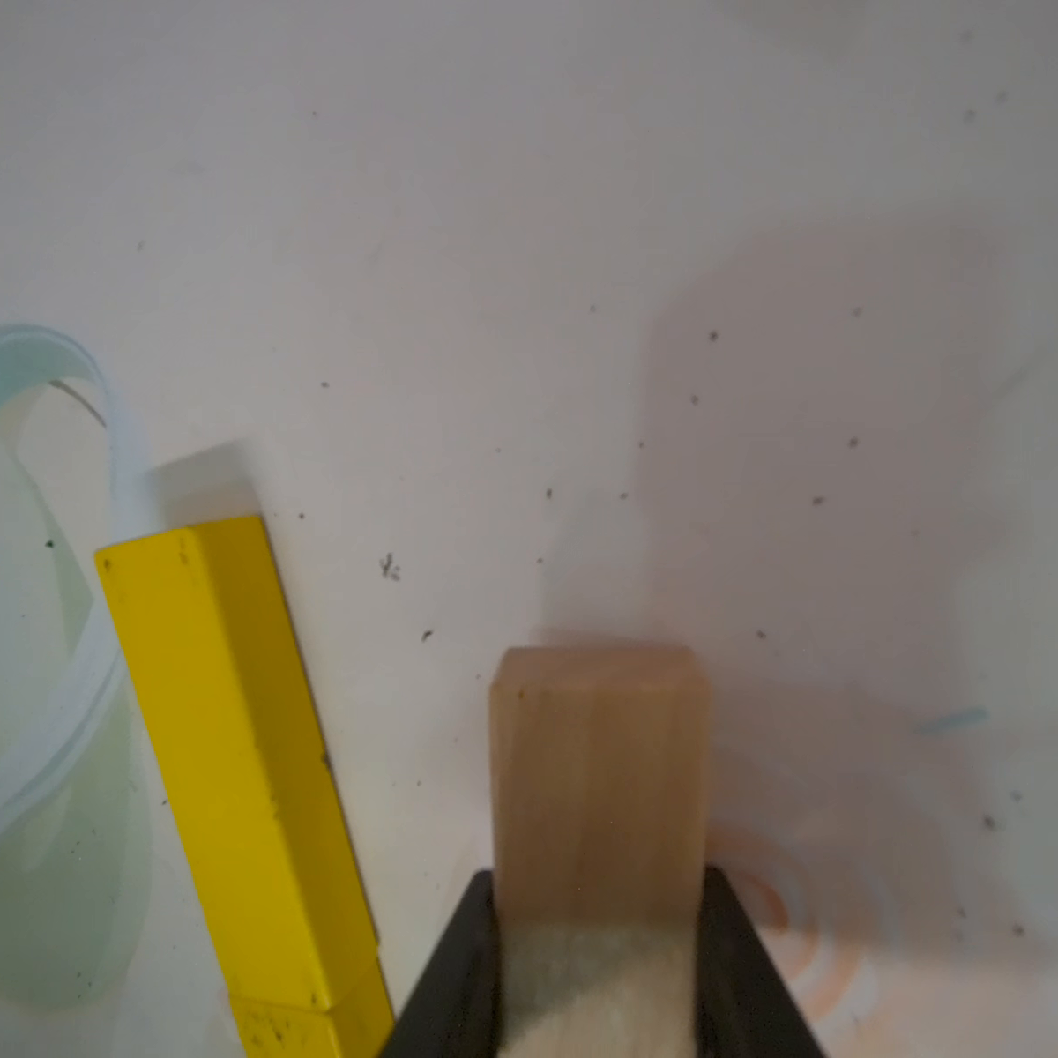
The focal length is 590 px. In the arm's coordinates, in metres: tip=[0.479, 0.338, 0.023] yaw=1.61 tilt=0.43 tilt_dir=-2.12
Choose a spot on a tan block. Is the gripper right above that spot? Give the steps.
Tan block: pixel (598, 779)
Where the gripper would land: (599, 890)
Offset right in the picture: about 0.004 m
Offset up in the picture: about 0.026 m
Picture right, in the arm's axes = (cos(yaw), sin(yaw)) = (cos(1.61), sin(1.61)) = (-0.039, 0.999)
Picture up, in the arm's axes = (-sin(yaw), cos(yaw)) = (-0.999, -0.039)
Move = offset right * picture right + offset up * picture up = 0.004 * (-0.039, 0.999) + 0.026 * (-0.999, -0.039) = (-0.026, 0.003) m
Goal = tip + move = (0.479, 0.338) + (-0.026, 0.003) = (0.453, 0.341) m
Length of the move = sqrt((-0.026)^2 + 0.003^2) = 0.026 m
Lined up (within 0.02 m)? 0.026 >= 0.02, so no
